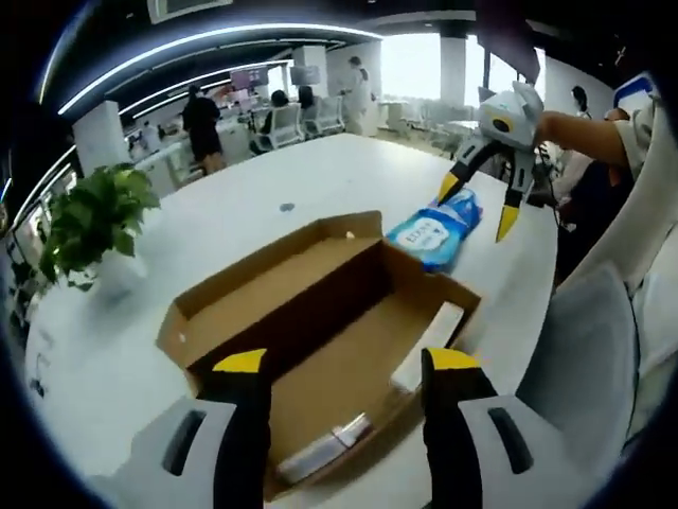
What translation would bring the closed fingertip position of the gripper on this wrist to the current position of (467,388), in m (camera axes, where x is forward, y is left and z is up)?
(-0.056, -0.051, -0.005)

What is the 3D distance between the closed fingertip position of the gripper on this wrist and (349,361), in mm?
156

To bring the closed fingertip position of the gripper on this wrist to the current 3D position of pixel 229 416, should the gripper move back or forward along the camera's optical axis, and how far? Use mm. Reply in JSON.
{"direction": "back", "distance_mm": 77}

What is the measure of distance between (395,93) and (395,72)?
1.915 feet

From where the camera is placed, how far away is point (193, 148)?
196.9 centimetres

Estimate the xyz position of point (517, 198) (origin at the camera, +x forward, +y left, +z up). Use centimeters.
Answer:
(21.0, -20.8, 6.6)

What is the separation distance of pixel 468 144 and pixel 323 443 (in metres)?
0.395

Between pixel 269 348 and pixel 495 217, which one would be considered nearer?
pixel 269 348

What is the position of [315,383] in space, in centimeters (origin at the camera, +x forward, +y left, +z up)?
(23.3, 3.8, -15.6)

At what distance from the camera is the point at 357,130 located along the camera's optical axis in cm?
344.0

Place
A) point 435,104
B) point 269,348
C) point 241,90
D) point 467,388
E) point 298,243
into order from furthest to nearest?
1. point 435,104
2. point 241,90
3. point 298,243
4. point 269,348
5. point 467,388

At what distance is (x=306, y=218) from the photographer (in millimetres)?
499

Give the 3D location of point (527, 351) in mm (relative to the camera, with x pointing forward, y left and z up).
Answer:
(229, -269, -148)

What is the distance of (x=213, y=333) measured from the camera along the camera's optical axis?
0.681 ft

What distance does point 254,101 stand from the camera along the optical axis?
8.399ft

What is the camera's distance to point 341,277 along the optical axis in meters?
0.270

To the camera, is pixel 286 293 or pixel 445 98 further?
pixel 445 98

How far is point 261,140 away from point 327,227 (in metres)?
2.685

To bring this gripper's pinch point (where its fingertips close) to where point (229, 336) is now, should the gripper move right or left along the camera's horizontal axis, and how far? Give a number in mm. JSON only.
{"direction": "left", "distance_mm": 115}

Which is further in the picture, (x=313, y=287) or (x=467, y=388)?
(x=313, y=287)

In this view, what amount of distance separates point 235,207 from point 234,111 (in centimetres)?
428.3

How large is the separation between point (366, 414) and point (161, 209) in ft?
3.011

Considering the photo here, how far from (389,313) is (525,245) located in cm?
39.0

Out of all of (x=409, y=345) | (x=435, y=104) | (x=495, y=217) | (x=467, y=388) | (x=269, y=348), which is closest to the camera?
(x=467, y=388)

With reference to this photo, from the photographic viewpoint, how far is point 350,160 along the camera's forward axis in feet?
2.603

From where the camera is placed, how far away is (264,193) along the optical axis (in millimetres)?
617

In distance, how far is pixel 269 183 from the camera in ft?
2.193
